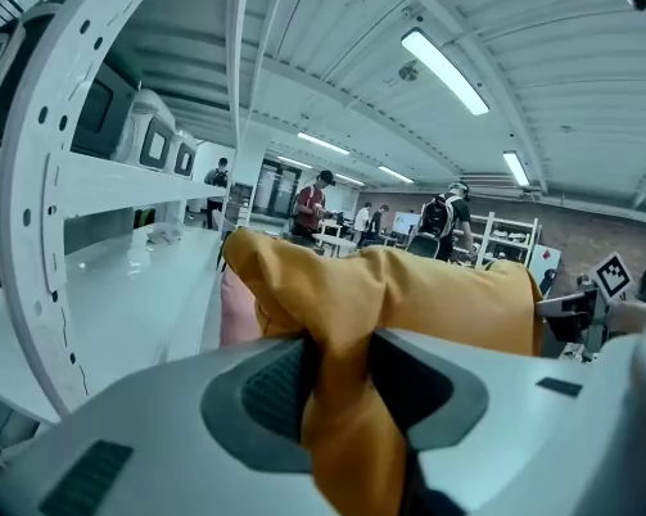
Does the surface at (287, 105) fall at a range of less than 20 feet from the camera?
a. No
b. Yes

b. Yes

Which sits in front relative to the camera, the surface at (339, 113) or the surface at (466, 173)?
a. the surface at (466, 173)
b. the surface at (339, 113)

b. the surface at (339, 113)

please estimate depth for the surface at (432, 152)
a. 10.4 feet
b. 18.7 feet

a. 10.4 feet

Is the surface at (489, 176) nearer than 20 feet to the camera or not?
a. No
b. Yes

b. Yes

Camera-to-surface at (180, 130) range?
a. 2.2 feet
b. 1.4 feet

a. 2.2 feet

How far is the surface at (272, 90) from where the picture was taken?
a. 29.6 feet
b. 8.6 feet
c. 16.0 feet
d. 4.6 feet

b. 8.6 feet

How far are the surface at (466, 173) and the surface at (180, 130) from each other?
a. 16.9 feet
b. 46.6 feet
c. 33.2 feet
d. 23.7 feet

a. 16.9 feet

